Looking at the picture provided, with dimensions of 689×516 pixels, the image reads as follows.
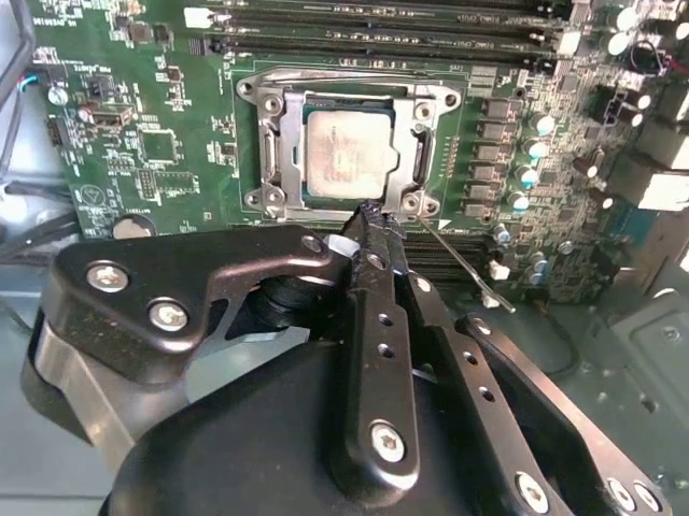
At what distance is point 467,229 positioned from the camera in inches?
9.29

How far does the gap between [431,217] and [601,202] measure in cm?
8.6

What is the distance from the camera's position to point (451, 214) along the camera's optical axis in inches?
9.08

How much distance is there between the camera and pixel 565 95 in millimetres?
197

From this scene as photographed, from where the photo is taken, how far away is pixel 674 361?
183mm

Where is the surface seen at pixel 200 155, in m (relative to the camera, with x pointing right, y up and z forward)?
(-0.070, 0.050, 0.212)

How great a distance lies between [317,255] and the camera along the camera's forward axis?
11.0cm

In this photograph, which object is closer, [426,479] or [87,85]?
[426,479]

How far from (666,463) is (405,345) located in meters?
0.161

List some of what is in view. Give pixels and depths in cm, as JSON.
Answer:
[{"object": "thin metal locking lever", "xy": [466, 267], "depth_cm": 23.8}, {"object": "cpu cover", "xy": [417, 137], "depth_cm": 20.5}]

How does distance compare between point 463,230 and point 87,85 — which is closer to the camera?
point 87,85

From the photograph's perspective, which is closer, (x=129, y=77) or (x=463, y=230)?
(x=129, y=77)

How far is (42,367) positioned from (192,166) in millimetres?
158

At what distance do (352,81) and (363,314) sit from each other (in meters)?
0.137

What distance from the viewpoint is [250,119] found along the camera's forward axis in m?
0.202

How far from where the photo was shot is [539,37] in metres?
0.178

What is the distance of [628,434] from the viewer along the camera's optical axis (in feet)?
0.620

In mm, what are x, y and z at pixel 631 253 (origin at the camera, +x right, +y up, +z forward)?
(157, 2, 230)
